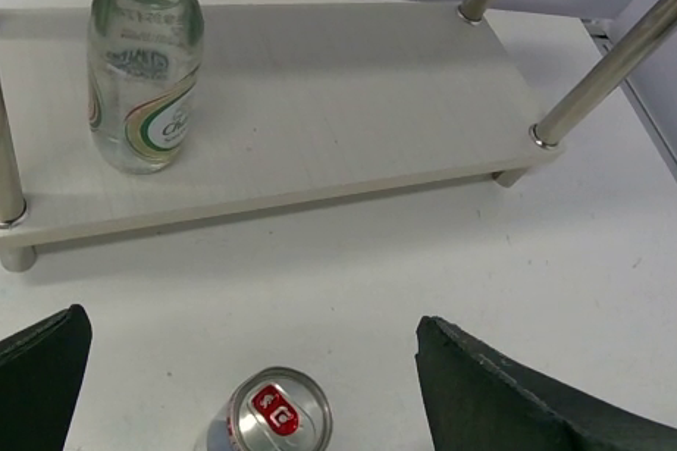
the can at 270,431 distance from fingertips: 139 mm
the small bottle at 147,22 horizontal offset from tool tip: left by 63 mm
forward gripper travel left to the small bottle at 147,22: 202 mm
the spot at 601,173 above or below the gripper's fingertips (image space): above
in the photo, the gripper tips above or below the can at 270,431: above
